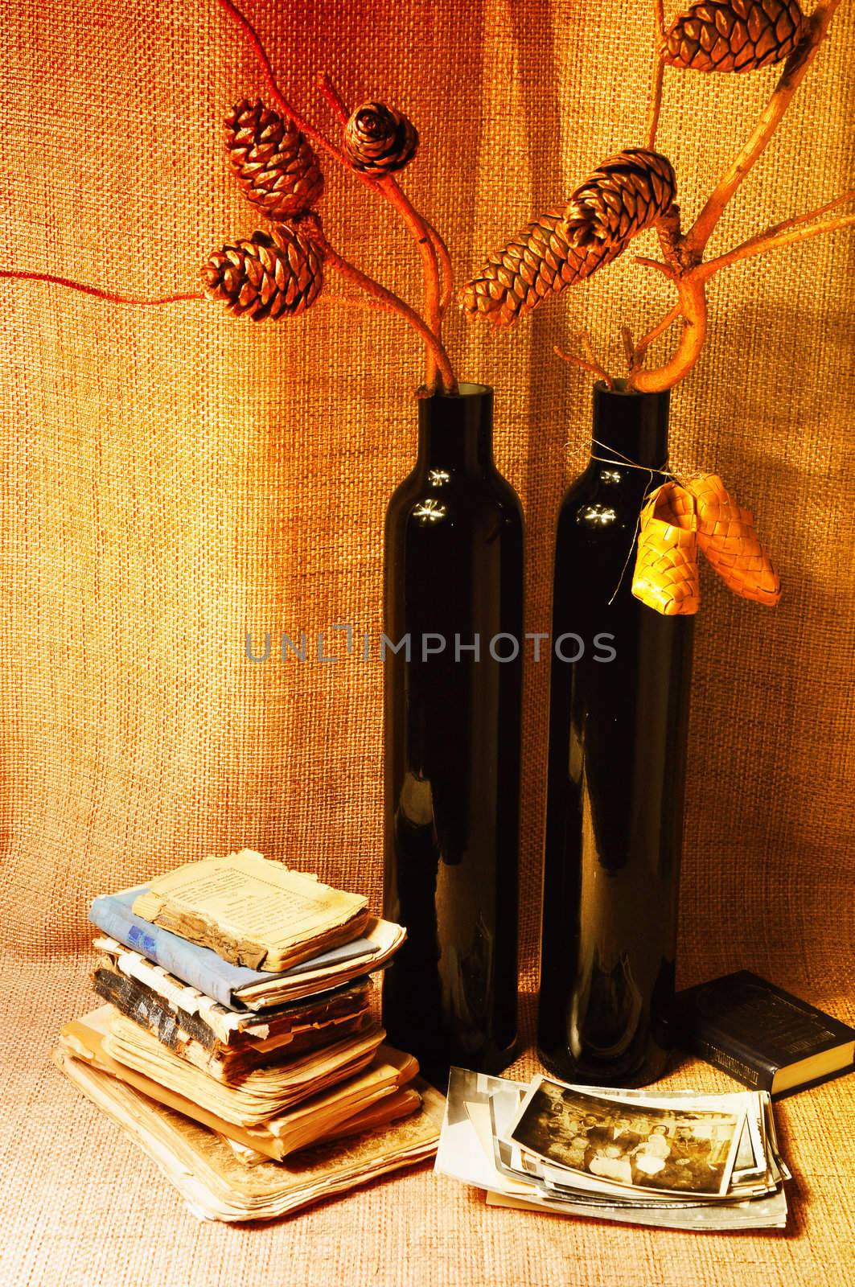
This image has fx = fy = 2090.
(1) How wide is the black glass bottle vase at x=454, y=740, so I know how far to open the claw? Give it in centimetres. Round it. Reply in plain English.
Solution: The black glass bottle vase at x=454, y=740 has a width of 7 centimetres.
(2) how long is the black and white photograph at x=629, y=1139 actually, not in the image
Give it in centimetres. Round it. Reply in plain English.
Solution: The longest visible dimension of the black and white photograph at x=629, y=1139 is 11 centimetres.
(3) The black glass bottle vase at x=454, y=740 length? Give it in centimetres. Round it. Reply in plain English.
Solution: At full length, the black glass bottle vase at x=454, y=740 measures close to 37 centimetres.
